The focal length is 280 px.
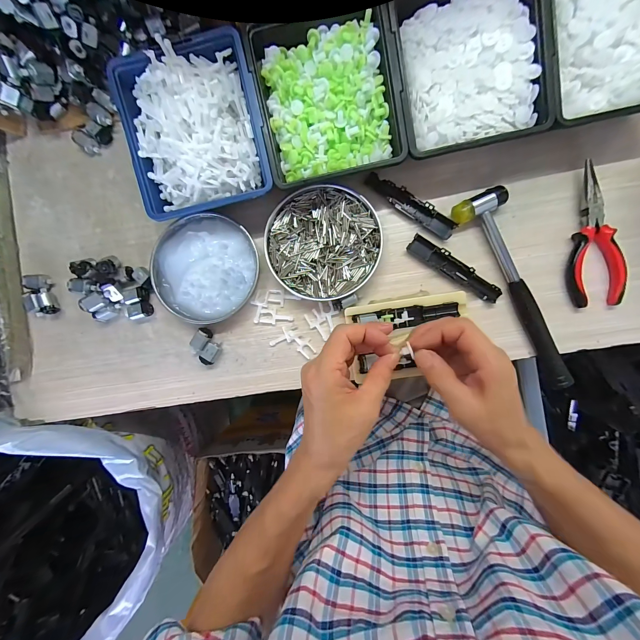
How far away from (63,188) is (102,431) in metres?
0.335

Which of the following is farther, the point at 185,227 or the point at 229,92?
the point at 185,227

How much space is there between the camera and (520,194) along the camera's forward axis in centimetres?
33.4

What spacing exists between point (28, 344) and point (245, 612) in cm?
42.0

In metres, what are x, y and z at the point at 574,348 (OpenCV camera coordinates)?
(0.295, 0.034, 0.325)

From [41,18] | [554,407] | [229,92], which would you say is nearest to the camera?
[229,92]

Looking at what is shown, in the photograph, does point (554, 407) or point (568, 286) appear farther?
point (554, 407)

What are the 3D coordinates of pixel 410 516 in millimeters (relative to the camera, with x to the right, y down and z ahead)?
(100, 216, 308)

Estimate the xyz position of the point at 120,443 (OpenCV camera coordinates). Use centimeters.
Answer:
(-27.7, 17.2, 38.8)

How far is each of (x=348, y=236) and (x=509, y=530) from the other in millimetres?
329

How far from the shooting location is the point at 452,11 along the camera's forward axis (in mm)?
278

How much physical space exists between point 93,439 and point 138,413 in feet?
0.259

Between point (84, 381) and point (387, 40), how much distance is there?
53.2 centimetres

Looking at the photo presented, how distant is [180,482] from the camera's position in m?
0.502

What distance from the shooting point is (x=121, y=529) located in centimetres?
42.5

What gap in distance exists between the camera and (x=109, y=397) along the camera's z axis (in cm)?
36.7

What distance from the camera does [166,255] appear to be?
346 millimetres

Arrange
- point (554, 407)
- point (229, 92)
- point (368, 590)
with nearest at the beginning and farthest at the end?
point (368, 590)
point (229, 92)
point (554, 407)

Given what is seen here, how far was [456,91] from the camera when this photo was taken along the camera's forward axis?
0.957 feet

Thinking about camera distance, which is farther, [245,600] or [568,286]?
[568,286]

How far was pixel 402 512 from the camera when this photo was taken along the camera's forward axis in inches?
12.33

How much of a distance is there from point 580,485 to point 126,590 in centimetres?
51.6

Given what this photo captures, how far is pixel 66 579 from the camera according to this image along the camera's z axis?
1.293 feet
